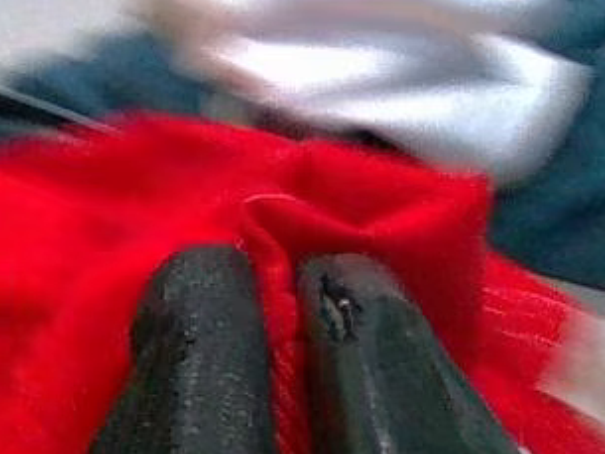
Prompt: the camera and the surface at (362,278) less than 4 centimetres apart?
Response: no

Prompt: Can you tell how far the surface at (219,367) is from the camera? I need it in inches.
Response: 2.7 inches.

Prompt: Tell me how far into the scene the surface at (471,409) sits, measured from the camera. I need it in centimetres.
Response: The depth is 6.7 centimetres.

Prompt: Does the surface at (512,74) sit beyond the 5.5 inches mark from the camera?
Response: yes

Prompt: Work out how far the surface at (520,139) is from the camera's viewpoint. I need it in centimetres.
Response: Estimated at 26.0 centimetres.

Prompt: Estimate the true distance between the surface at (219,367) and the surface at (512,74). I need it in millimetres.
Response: Best guess: 217 millimetres.

